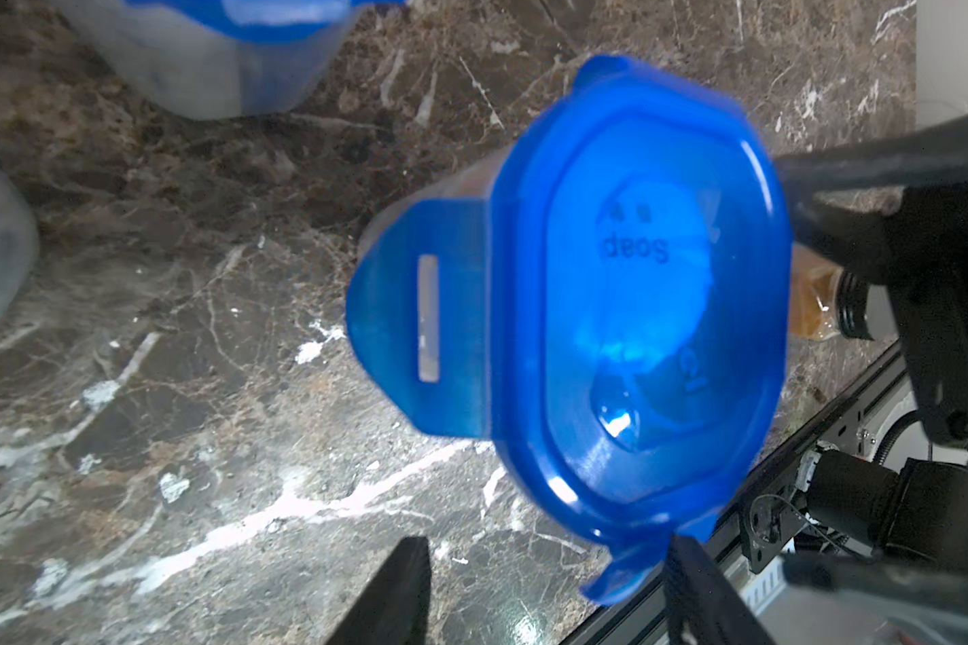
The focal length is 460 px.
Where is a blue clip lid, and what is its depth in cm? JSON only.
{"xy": [616, 273], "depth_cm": 8.3}
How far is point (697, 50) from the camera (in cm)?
29.2
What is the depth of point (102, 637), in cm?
16.2
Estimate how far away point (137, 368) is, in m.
0.159
